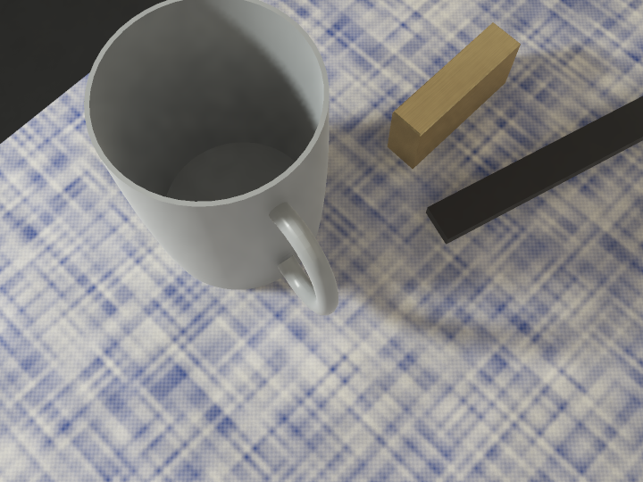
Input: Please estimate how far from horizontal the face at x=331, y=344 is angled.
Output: 0°
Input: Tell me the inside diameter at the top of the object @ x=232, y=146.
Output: 9.5 cm
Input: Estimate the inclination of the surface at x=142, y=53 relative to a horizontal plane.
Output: 90°
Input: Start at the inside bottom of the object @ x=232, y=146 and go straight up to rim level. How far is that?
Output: 12.5 cm
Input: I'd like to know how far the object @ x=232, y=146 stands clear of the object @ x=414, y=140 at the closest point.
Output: 4.5 cm
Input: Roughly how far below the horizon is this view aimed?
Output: 70°
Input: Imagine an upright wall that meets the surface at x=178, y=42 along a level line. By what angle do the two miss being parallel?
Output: 0°
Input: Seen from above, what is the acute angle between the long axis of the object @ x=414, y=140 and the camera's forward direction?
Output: 47°
